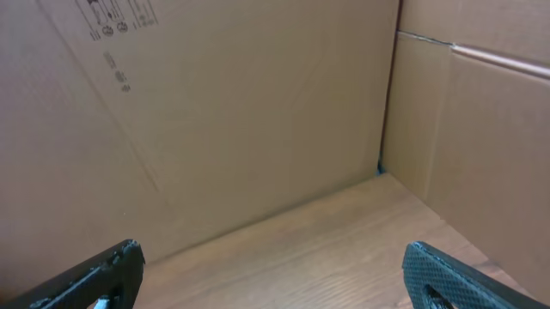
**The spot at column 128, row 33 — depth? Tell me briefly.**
Roughly 19.0 inches.

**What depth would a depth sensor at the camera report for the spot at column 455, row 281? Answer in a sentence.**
The spot at column 455, row 281 sits about 2.7 inches away.

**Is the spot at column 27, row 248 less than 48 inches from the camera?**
Yes

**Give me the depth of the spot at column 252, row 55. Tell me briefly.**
22.9 inches, roughly.

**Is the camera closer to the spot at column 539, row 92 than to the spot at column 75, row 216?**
Yes

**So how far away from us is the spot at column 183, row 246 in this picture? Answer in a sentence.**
Its depth is about 33.0 inches.

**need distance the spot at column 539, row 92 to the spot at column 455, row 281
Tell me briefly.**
Around 22.1 inches, point to point.

